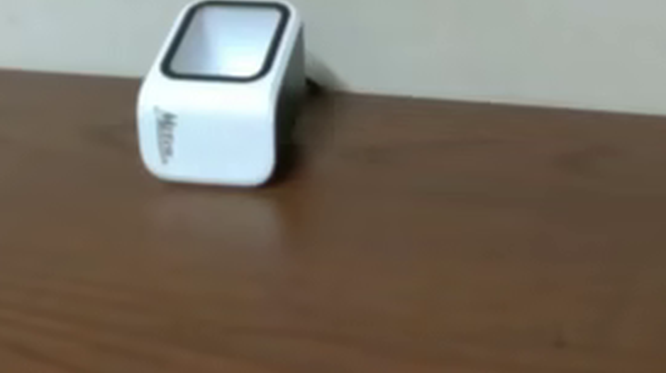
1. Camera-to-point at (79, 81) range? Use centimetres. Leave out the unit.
68.6
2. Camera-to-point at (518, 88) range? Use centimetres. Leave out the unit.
60.2
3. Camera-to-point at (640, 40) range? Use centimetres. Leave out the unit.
56.0
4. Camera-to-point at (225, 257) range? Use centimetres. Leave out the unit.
44.4
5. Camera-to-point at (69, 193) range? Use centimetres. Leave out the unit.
51.6
